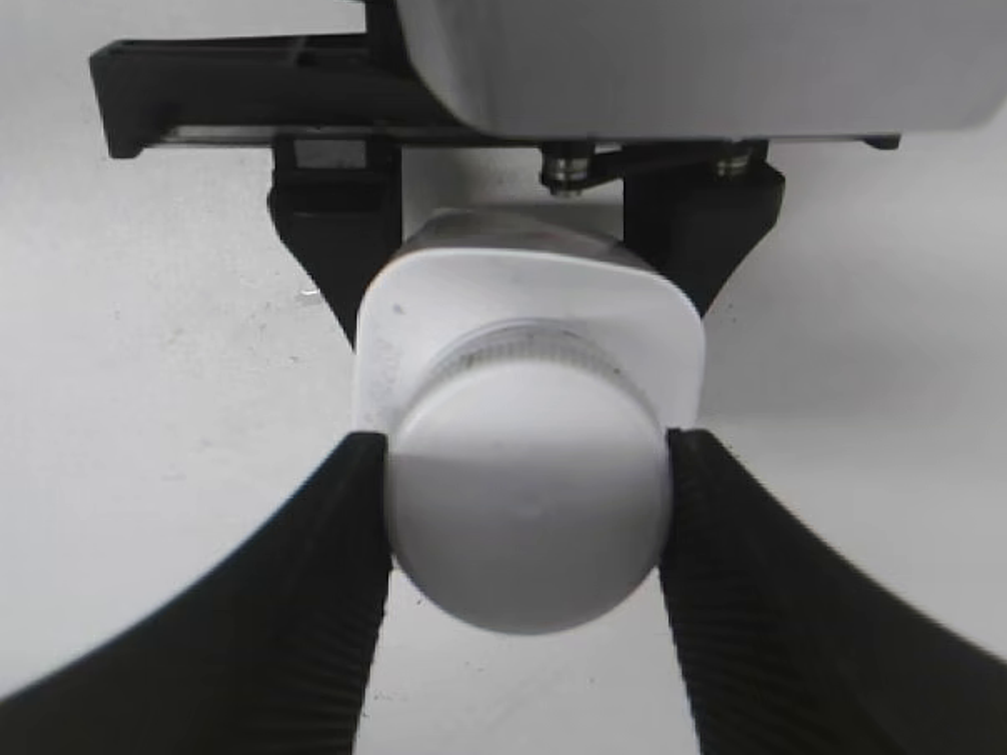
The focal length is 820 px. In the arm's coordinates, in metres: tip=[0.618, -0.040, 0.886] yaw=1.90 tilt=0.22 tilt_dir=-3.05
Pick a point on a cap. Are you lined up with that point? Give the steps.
Cap: pixel (529, 514)
Spot straight below the gripper: (530, 495)
Offset right in the image ≈ -0.001 m
Offset up in the image ≈ 0.003 m
Image right, in the arm's axes = (cos(yaw), sin(yaw)) = (cos(1.90), sin(1.90)) = (-0.323, 0.946)
Image up, in the arm's axes = (-sin(yaw), cos(yaw)) = (-0.946, -0.323)
Move = offset right × image right + offset up × image up = -0.001 × (-0.323, 0.946) + 0.003 × (-0.946, -0.323) = (-0.003, -0.002) m
New position = tip + move = (0.618, -0.040) + (-0.003, -0.002) = (0.615, -0.042) m
Length of the move = √((-0.003)² + (-0.002)²) = 0.004 m
Lined up (within 0.02 m)? 0.004 < 0.02, so yes
